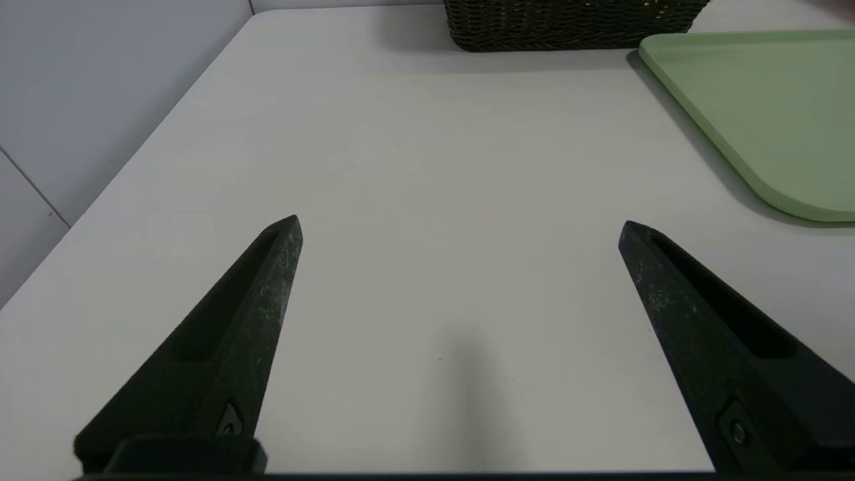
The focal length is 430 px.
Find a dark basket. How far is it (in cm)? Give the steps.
Pixel: (568, 26)
Endpoints: (448, 26), (691, 26)
Span in pixels = 691 - 448 = 243 px
Actual span: about 23.5 cm
Depth = focal length * actual span / span in pixels = 430 * 23.5 / 243 = 41.6 cm
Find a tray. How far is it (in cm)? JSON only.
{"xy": [768, 107], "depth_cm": 33.5}
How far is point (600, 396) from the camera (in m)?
0.18
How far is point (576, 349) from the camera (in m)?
0.19
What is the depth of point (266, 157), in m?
0.31
